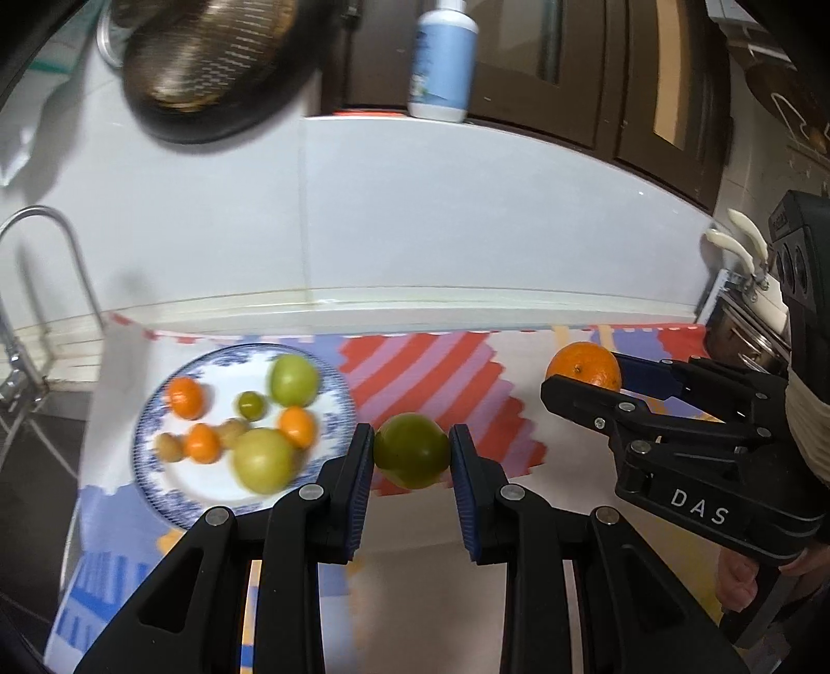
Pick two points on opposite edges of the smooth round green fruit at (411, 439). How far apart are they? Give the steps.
Real size ≈ 2.8 cm
Edge pixels: (411, 412), (411, 490)
Size in the image = 490 - 412 = 78 px
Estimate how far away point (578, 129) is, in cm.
30.8
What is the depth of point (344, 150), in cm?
24.9
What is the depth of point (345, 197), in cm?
28.0
